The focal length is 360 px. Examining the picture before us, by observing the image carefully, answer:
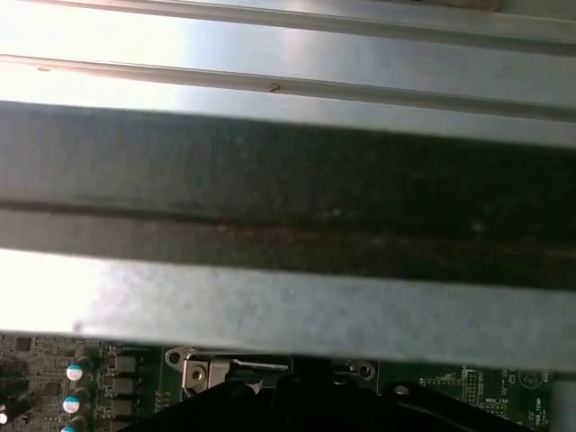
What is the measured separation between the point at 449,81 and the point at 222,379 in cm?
20.6

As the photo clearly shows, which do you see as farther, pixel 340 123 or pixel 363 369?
pixel 340 123

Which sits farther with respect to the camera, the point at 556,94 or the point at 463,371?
the point at 556,94

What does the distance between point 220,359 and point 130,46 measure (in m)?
0.182

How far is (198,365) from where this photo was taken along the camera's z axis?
0.170 m

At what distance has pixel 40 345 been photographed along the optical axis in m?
0.173

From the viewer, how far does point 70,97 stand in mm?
208

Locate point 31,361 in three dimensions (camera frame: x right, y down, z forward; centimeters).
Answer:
(-12.5, 6.9, 17.3)

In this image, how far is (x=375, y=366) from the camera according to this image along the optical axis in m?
0.178

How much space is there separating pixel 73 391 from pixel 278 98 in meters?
0.187

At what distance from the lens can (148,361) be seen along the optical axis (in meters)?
0.174

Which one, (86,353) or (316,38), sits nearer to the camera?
(86,353)

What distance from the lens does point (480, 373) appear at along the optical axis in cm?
17.8

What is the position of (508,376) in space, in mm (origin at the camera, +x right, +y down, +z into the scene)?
(112, 79, 178)

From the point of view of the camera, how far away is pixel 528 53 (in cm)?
21.1

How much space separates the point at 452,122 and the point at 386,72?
0.049m

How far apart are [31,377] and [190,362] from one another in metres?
0.079

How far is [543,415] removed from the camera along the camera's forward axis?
17.8 centimetres

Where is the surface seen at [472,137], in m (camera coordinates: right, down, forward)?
(0.111, -0.049, 0.212)

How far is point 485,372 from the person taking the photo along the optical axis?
178mm

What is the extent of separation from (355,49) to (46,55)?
18.0cm
